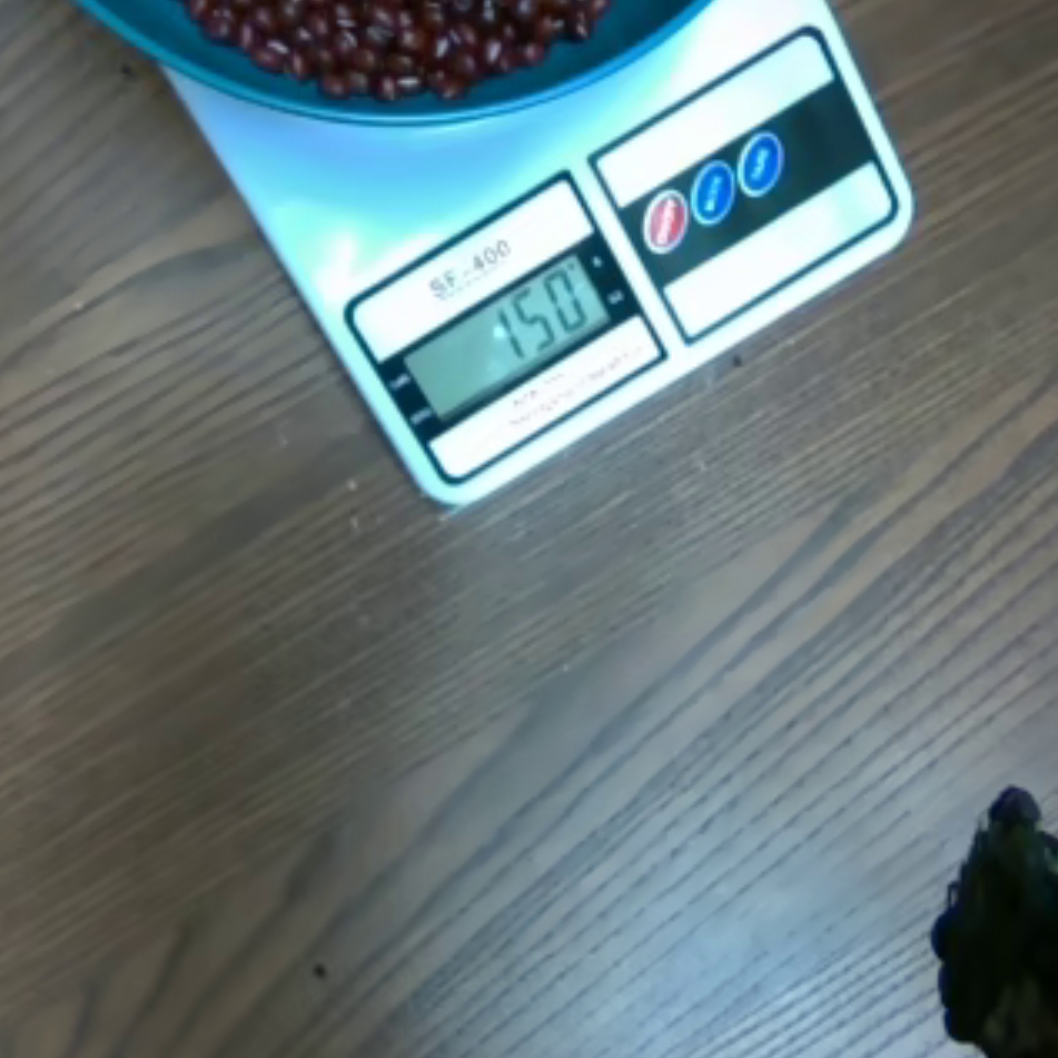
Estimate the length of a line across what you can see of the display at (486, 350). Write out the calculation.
True span: about 5.3 cm
Endpoints: (421, 391), (594, 285)
Apparent span = sqrt((594 - 421)^2 + (391 - 285)^2) = 203 px
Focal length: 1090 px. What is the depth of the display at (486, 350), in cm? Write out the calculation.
Distance from the camera = focal length * true span / apparent span = 1090 * 5.3 / 203 = 28.5 cm
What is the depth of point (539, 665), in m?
0.312
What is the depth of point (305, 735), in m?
0.310
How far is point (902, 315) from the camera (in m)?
0.308
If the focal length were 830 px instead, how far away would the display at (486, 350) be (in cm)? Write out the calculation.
Distance from the camera = focal length * true span / apparent span = 830 * 5.3 / 203 = 21.7 cm
